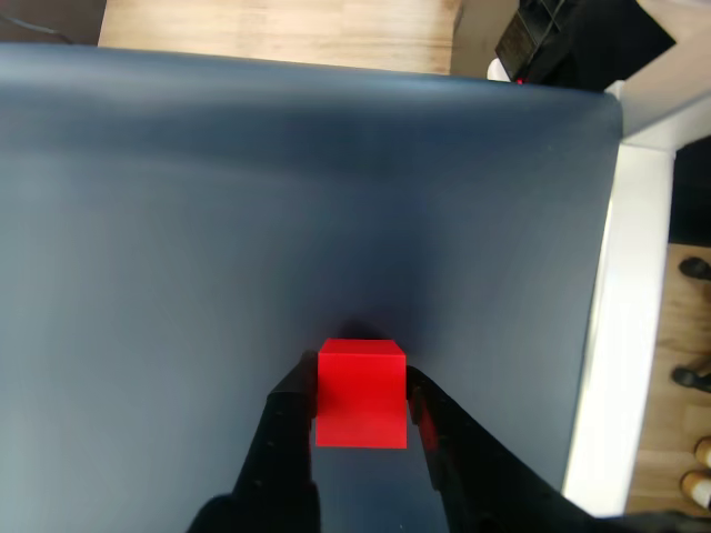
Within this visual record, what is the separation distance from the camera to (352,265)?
0.512 ft

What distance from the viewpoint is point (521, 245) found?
15.7cm

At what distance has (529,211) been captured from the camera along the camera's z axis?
0.513ft

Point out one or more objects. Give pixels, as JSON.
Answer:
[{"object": "dark blue counter", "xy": [222, 221]}, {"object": "red cube", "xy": [361, 395]}]
